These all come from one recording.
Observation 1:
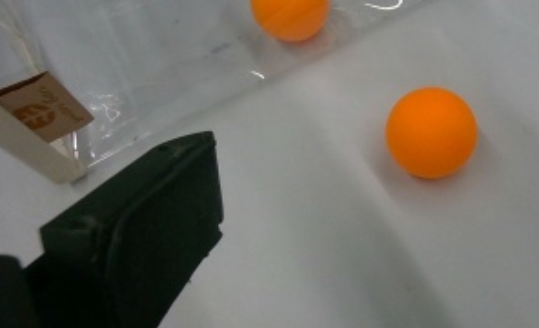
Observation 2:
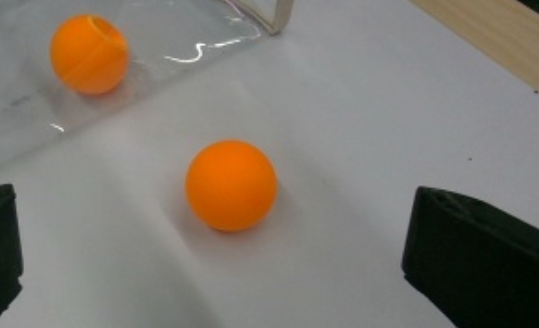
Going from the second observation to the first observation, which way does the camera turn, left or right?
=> left
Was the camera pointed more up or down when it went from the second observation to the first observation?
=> down
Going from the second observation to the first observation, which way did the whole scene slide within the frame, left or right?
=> right
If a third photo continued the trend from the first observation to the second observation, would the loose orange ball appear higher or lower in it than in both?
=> lower
